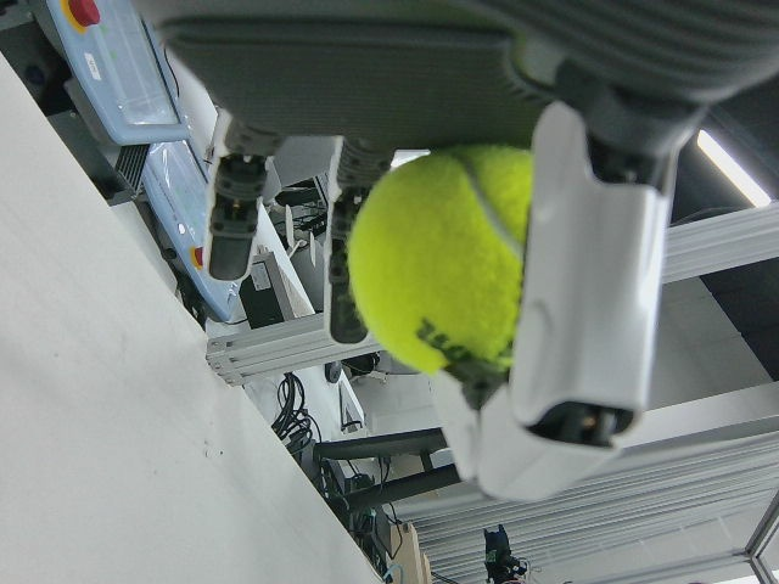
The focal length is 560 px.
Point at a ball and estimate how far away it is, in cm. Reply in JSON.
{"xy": [440, 231], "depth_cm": 10.7}
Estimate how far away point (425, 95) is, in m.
0.094
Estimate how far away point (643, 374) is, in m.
0.078
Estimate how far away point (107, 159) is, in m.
0.623
